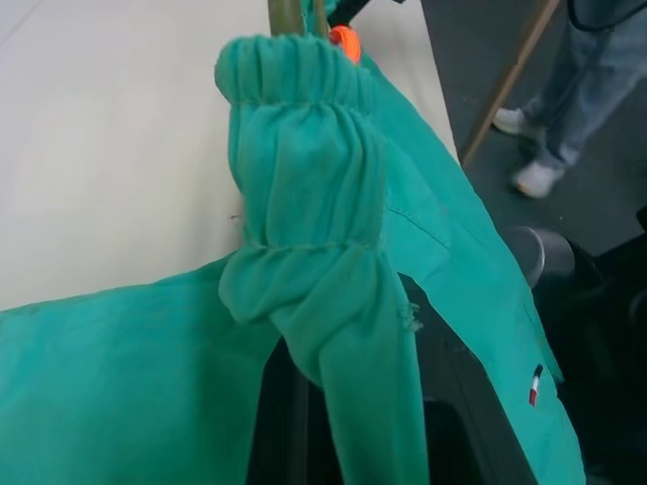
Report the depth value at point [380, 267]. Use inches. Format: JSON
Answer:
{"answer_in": 2.5}
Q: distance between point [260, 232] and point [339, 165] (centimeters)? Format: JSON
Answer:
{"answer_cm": 1.7}
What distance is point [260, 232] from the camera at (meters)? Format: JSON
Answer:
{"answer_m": 0.066}
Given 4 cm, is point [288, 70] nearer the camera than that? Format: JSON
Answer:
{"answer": false}
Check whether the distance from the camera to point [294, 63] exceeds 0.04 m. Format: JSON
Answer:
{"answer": true}
